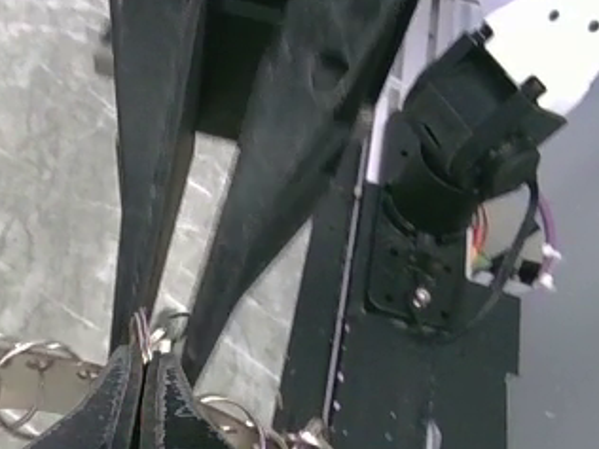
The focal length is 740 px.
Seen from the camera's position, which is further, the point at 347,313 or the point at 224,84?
the point at 347,313

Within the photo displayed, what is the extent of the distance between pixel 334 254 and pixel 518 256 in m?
0.131

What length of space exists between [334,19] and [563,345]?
46.0 centimetres

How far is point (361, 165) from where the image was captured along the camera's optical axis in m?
0.609

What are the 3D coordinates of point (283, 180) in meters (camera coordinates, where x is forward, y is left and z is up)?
(0.156, 0.004, 0.009)

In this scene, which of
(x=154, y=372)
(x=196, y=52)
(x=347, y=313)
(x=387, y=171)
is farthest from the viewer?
(x=387, y=171)

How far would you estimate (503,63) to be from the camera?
464 millimetres

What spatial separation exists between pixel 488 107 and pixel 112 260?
253 millimetres

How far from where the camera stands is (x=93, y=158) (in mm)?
535

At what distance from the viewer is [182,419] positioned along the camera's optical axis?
0.334 feet

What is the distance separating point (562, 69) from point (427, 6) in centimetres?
32.8

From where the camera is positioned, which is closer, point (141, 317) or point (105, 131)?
point (141, 317)

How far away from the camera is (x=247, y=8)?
0.173 m

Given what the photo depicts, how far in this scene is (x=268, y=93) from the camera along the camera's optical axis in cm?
15.3

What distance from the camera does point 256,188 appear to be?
15.7cm

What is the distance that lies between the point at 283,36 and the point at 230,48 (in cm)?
3.6

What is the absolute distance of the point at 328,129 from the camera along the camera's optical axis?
6.29 inches

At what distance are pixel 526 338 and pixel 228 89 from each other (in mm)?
411

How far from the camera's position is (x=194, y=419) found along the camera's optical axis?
0.102m

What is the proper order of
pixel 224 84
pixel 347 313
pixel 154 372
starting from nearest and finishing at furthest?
pixel 154 372
pixel 224 84
pixel 347 313

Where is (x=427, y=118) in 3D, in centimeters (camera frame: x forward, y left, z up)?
(49.1, -7.8, 6.6)

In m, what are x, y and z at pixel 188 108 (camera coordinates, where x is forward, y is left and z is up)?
(0.164, 0.025, 0.025)

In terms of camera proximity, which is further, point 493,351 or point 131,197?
point 493,351
